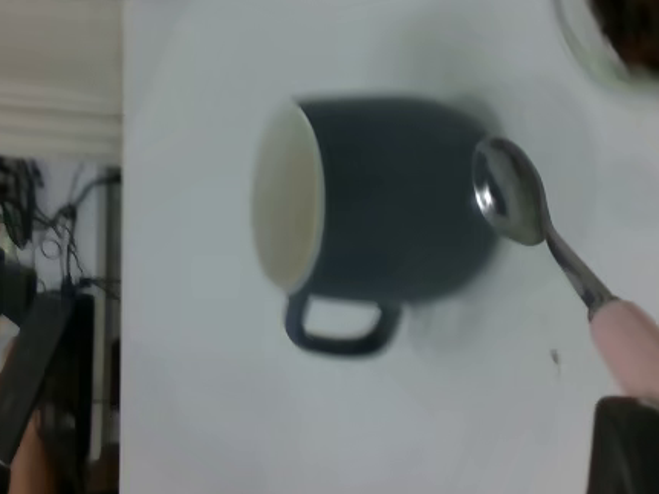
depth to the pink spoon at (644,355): 4.6 inches
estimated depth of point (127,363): 37.4 inches
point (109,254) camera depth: 56.6 inches
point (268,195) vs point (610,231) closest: point (610,231)
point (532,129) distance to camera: 15.0 inches
